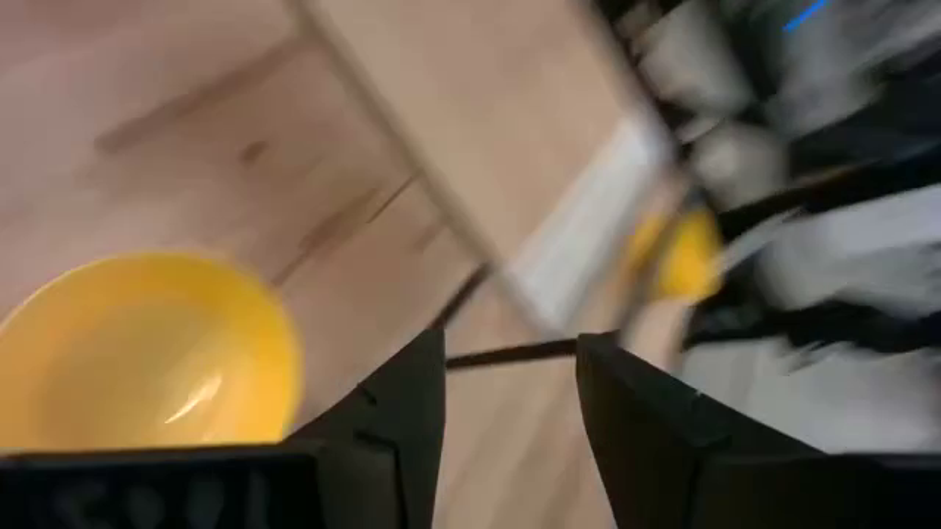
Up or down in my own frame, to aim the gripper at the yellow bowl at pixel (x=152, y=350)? down
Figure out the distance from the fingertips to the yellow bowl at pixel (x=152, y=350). 8.8in
